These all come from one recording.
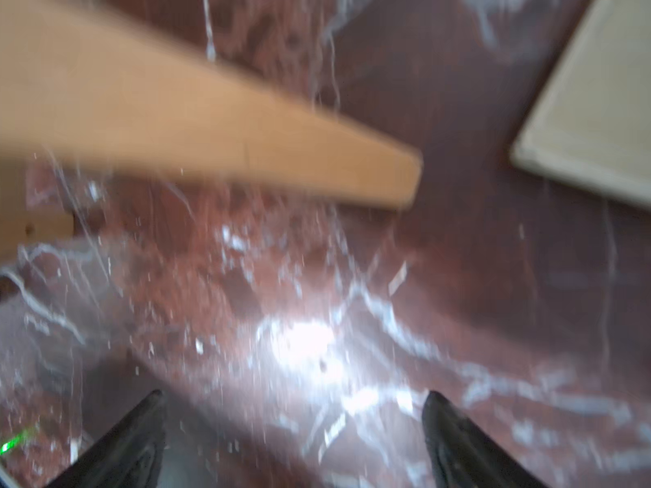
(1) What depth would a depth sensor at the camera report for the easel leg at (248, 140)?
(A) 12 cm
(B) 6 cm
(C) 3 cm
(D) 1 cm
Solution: B
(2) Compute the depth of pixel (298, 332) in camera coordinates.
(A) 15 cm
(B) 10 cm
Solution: A
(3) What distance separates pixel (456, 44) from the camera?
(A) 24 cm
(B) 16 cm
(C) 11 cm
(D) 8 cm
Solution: C
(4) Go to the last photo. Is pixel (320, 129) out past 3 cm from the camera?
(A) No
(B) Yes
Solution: B
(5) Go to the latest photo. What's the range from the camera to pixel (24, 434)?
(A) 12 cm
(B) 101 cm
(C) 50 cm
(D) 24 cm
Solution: D
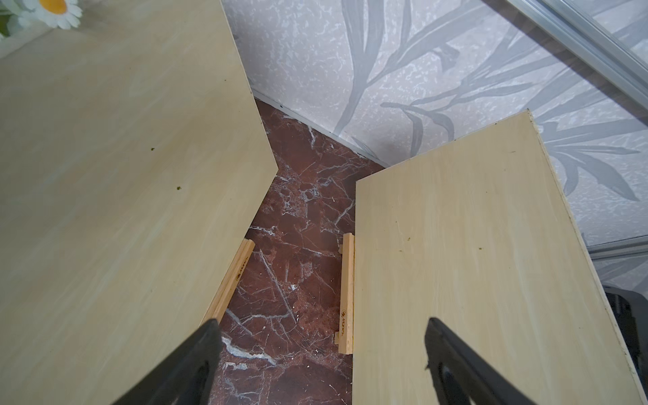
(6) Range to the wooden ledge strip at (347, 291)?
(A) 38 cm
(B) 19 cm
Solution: A
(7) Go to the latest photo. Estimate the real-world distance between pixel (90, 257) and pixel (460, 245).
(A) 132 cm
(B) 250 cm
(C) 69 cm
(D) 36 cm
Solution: D
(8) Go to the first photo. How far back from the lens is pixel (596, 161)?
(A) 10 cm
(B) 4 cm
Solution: A
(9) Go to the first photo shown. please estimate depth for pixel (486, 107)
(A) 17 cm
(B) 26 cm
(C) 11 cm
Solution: C
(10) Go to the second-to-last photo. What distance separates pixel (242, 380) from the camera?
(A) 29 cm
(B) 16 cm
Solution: B
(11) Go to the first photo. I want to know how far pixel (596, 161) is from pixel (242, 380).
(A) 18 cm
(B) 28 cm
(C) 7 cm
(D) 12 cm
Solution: A
